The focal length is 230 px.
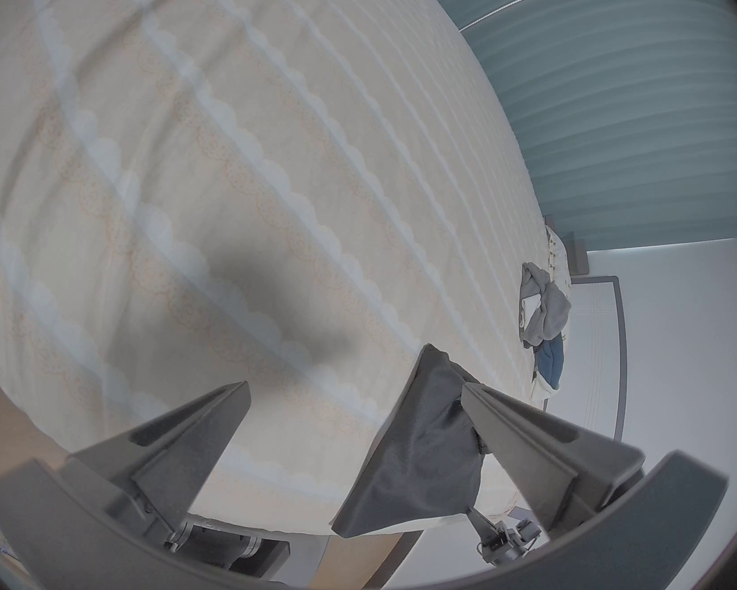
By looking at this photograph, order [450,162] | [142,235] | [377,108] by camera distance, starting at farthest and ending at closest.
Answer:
1. [450,162]
2. [377,108]
3. [142,235]

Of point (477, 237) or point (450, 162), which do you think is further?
point (477, 237)

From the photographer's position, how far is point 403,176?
0.23m

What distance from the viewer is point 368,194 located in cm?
19.1

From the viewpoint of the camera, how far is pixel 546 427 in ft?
0.17

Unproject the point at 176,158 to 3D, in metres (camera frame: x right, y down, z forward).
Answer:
(-0.107, -0.075, 0.091)

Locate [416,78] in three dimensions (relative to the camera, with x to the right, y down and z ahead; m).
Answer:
(0.078, -0.324, 0.261)

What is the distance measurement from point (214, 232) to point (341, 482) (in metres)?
0.21

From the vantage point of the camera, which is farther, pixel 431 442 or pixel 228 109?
pixel 431 442

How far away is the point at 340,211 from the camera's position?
6.70 inches

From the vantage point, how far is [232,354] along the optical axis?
117mm

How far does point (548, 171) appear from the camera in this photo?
1.14 meters

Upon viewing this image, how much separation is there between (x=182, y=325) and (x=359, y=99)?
24.5 centimetres

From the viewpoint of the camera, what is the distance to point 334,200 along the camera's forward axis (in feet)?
0.55

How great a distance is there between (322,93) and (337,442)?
0.29 metres

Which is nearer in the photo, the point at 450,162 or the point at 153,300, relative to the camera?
the point at 153,300

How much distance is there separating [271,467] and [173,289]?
0.13 meters

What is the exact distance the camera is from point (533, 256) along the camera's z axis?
2.457ft

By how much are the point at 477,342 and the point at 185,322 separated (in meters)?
0.37

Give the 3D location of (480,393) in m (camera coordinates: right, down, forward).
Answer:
(0.045, 0.040, 0.085)

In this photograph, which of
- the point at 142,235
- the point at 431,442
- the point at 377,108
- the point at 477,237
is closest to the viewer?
the point at 142,235

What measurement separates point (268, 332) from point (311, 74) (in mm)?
215

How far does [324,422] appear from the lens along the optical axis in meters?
0.16
